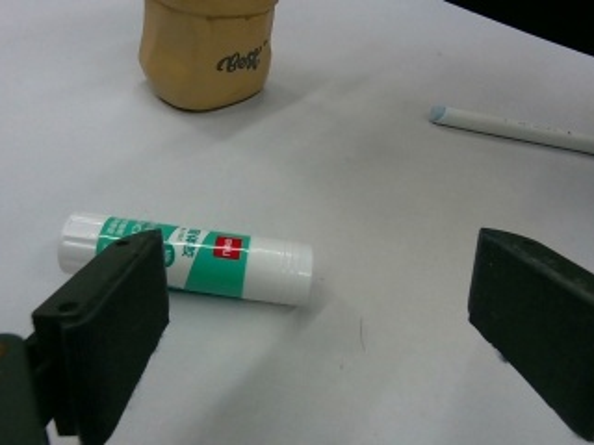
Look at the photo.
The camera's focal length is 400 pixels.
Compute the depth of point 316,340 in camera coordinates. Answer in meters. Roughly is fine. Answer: 0.16
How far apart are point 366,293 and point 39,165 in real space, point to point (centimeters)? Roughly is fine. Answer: 17
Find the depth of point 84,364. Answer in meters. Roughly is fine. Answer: 0.06
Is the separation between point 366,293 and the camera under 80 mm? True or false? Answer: False.
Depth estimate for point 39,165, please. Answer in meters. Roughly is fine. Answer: 0.20
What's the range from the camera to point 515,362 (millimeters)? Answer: 85
